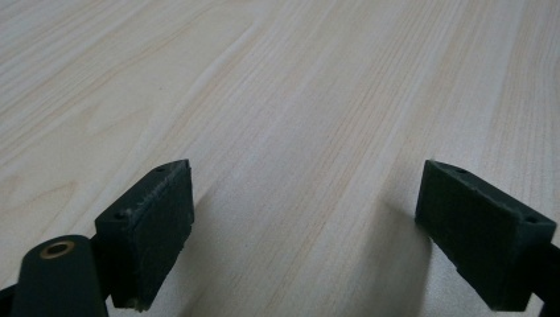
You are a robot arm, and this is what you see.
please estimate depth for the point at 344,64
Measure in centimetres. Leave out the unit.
13.9
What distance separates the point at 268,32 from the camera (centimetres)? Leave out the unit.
14.9
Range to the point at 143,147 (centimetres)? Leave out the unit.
11.6
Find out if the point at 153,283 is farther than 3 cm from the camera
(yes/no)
Yes.
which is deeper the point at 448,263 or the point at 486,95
point at 486,95
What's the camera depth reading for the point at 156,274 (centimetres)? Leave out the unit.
6.9
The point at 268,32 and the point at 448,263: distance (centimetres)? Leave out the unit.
13.1
